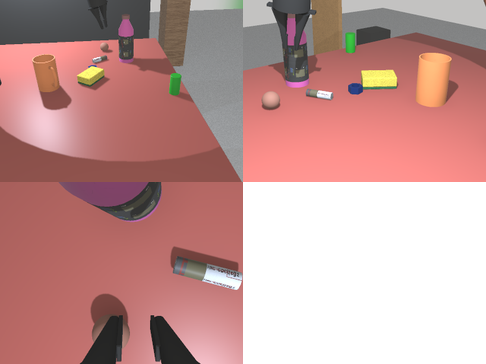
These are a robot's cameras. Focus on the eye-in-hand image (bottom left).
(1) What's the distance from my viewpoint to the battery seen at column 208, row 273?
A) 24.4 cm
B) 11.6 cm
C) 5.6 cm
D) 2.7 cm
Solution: A
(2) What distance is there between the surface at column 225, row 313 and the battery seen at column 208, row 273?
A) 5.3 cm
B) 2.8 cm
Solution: A
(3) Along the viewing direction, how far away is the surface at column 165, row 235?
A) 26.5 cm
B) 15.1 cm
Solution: A
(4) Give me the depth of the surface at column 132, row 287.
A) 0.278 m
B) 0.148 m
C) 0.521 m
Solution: A
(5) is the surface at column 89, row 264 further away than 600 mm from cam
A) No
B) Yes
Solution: A
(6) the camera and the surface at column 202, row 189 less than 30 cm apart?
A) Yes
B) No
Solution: A
